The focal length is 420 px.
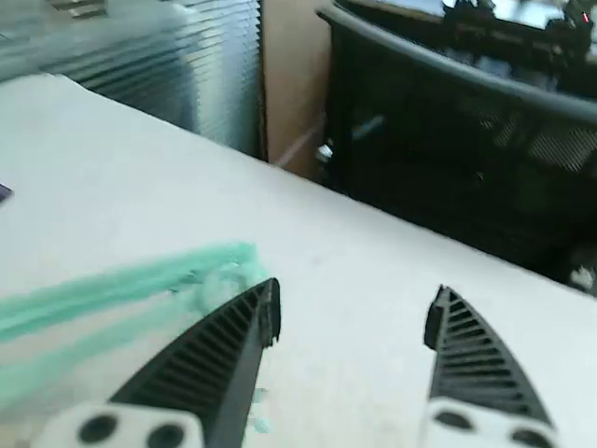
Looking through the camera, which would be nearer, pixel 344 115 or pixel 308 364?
pixel 308 364

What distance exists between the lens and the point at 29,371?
0.326 metres

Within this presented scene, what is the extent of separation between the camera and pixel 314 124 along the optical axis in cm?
137.8

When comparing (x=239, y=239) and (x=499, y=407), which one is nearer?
(x=499, y=407)

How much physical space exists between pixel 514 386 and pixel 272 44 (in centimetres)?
105.3

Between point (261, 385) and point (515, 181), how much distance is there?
423mm

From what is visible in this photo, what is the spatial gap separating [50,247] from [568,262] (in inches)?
26.11

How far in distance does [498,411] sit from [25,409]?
1.130 ft

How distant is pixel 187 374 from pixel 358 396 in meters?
0.288

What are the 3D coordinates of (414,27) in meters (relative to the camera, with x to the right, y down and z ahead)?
(0.328, -0.604, 1.297)

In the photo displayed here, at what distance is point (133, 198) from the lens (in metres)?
0.487

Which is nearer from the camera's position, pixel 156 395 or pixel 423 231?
pixel 156 395

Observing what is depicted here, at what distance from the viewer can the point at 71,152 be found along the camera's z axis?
536mm

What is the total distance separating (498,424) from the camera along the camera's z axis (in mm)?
74

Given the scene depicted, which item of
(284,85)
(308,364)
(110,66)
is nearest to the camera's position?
(308,364)

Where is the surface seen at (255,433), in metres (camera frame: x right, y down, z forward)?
(-0.039, 0.155, 0.313)

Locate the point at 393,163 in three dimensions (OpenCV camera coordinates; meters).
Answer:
(0.131, -0.093, 0.645)

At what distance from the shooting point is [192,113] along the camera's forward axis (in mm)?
1041

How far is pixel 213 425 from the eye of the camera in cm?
7.5

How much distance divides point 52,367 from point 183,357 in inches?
12.13

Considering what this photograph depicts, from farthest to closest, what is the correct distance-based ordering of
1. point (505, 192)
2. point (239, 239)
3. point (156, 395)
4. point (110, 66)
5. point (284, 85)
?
point (284, 85) → point (110, 66) → point (505, 192) → point (239, 239) → point (156, 395)

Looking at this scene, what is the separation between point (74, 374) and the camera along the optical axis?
1.078 feet

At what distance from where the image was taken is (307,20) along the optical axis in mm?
1128
